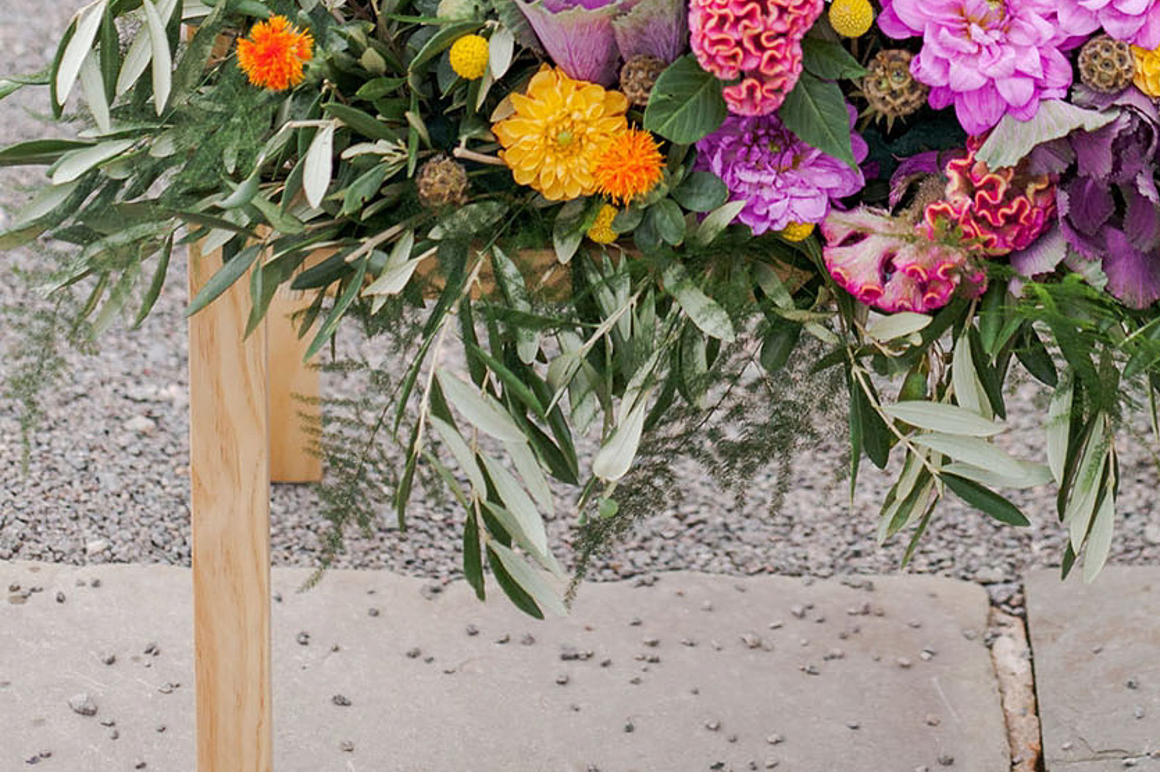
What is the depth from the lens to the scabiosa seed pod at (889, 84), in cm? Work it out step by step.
Opposite edges: (877, 51), (905, 119)
True size across the line of sight ≈ 3.5 cm
Apparent size = sqrt((905 - 877)^2 + (119 - 51)^2) = 74 px
Focal length ≈ 5280 px
Distance = focal length * true size / apparent size = 5280 * 3.5 / 74 = 249.7 cm
